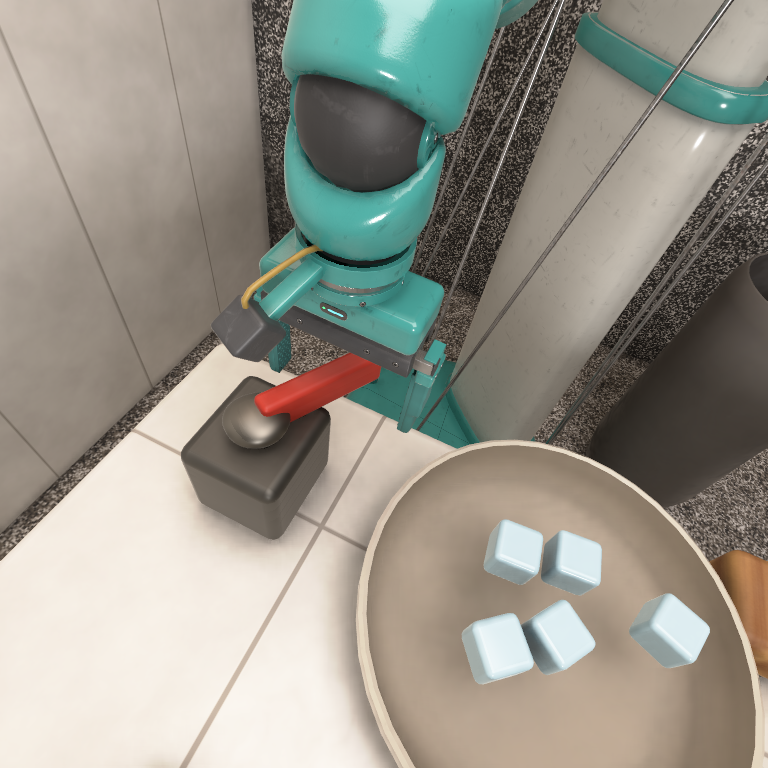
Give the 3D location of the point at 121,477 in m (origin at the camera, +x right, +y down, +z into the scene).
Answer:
(-0.250, 0.089, 0.443)

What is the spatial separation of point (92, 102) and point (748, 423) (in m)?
1.415

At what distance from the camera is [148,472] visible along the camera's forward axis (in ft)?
1.474

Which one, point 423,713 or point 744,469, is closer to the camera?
point 423,713

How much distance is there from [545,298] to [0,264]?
966mm

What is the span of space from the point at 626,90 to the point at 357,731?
2.435ft

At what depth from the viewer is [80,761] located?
12.48 inches

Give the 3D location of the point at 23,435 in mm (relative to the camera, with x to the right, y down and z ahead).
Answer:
(-794, 113, 1025)

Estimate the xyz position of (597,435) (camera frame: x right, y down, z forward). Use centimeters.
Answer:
(60.2, 14.5, 131.3)

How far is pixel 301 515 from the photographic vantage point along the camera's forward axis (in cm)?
44.2

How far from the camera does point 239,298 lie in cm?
22.7

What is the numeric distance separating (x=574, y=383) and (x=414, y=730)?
144.7cm

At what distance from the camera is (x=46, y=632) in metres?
0.360

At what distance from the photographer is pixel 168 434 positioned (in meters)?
0.477

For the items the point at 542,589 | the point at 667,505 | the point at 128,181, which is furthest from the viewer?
the point at 667,505

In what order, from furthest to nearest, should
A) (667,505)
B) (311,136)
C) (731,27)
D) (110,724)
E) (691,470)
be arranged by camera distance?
(667,505), (691,470), (731,27), (110,724), (311,136)

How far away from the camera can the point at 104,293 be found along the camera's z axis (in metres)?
1.071

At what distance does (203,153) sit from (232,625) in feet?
3.823

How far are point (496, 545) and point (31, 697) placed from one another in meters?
0.352

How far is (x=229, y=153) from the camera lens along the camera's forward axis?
126.7 cm

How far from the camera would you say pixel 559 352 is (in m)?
0.825

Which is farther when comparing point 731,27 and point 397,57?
point 731,27
